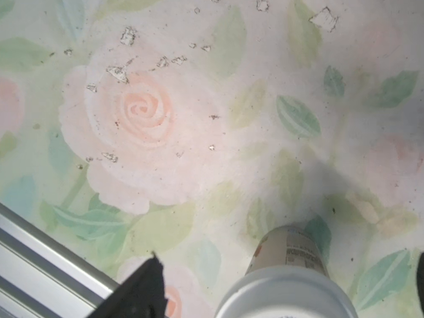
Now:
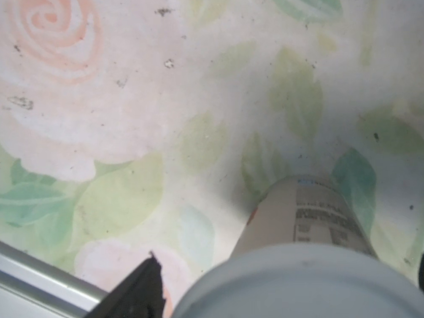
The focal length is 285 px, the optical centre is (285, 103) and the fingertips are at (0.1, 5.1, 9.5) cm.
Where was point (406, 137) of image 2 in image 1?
[352, 213]
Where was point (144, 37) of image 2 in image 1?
[199, 129]
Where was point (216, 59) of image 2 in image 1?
[241, 149]
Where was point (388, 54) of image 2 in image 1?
[345, 162]
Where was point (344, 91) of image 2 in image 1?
[316, 179]
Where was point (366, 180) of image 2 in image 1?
[325, 238]
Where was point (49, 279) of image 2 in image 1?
[95, 281]
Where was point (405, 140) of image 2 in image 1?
[351, 215]
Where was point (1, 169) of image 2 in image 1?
[83, 198]
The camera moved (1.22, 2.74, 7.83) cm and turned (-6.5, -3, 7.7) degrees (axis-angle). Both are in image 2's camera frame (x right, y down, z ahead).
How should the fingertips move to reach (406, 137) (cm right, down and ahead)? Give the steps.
Match in image 1: (352, 213)
Lens distortion: small, but non-square pixels can throw off triangulation
Depth by eye ≈ 12.3 cm
Right of the camera = (x - centre x) × depth / focal length = (406 - 285) × 12.3 / 285 = 5.2 cm
Down from the camera = (y - centre y) × depth / focal length = (137 - 103) × 12.3 / 285 = 1.5 cm
From the fingertips = (right, down, depth) - fingertips = (5.2, 1.5, 12.3) - (0.1, 5.1, 9.5) = (5.1, -3.6, 2.8) cm
Between the fingers? no
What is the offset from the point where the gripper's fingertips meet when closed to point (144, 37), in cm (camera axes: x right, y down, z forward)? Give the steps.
Match in image 1: (199, 129)
Lens distortion: small
Without the rotation = (199, 129) rotated by (6.5, 3, -7.7) degrees = (217, 107)
Parallax in x = 217 - 144 = 73 px
Pixels from centre = 217 - 285 = -68 px
Depth = (focal length × move right - pixels from centre × move ahead) / parallax = (285 × 1.22 - (-68) × 7.83) / 73 = (347.7 - (-532.44)) / 73 = 880.14 / 73 = 12.1 cm
Right of the camera ≈ -6.0 cm
Down from the camera ≈ -2.6 cm
From the fingertips = (right, down, depth) - fingertips = (-6.0, -2.6, 12.1) - (0.1, 5.1, 9.5) = (-6.1, -7.7, 2.6) cm
Between the fingers? no
